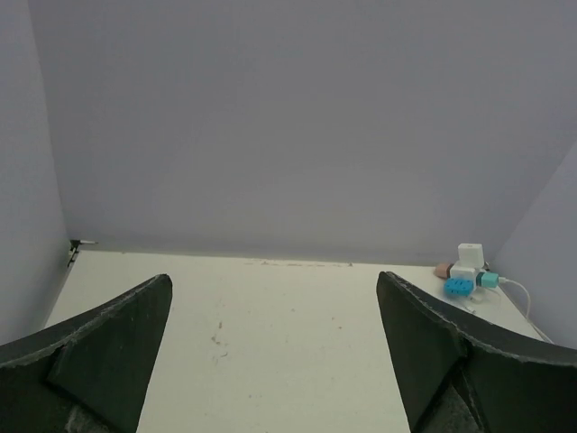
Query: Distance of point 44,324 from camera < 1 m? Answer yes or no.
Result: yes
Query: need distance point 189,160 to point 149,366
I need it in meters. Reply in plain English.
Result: Between point 189,160 and point 149,366, the distance is 0.661 m.
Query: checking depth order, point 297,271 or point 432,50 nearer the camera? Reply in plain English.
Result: The nearer to the camera, of point 297,271 and point 432,50, is point 432,50.
